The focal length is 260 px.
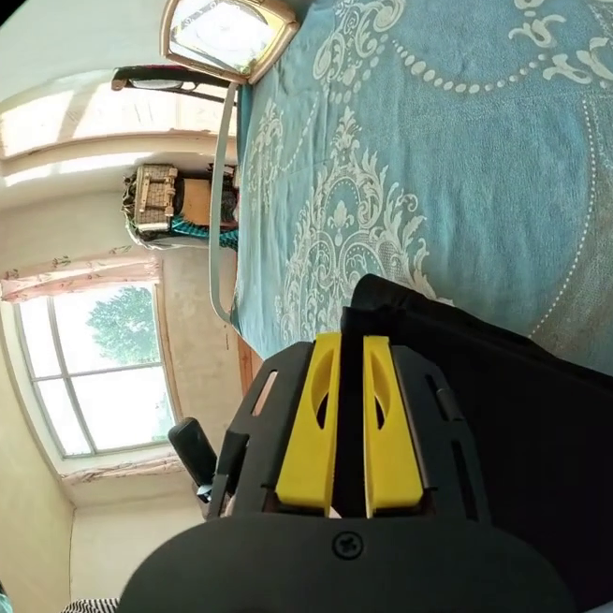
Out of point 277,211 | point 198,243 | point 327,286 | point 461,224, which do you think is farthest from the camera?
point 198,243

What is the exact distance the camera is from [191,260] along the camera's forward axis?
3.276m

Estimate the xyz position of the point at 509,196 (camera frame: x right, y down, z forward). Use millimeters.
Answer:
(173, -106, 178)

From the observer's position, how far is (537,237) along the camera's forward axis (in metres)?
0.159

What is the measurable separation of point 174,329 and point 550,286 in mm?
3827

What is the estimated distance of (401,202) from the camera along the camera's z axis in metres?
0.302

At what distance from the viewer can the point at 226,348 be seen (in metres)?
3.754

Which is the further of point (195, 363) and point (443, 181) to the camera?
point (195, 363)

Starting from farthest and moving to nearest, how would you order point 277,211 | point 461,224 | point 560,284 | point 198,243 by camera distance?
point 198,243 > point 277,211 > point 461,224 > point 560,284

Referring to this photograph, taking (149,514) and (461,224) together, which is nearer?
(461,224)

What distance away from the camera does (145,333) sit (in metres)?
3.377

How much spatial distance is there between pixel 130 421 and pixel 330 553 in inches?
191.65

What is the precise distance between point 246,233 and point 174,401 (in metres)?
3.560

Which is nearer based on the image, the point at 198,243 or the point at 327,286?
the point at 327,286

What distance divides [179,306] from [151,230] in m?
1.191

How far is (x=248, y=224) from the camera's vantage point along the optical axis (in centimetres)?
93.8

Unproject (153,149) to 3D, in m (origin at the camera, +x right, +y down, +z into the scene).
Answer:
(-1.289, -1.311, 1.812)

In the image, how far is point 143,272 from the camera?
3040 mm

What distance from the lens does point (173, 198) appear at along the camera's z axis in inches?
91.25

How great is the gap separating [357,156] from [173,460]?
4.791 m

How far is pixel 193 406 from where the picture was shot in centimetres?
367.2

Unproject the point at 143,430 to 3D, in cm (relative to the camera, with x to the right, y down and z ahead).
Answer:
(-279.1, 192.0, 364.6)

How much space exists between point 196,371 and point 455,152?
3.973 meters
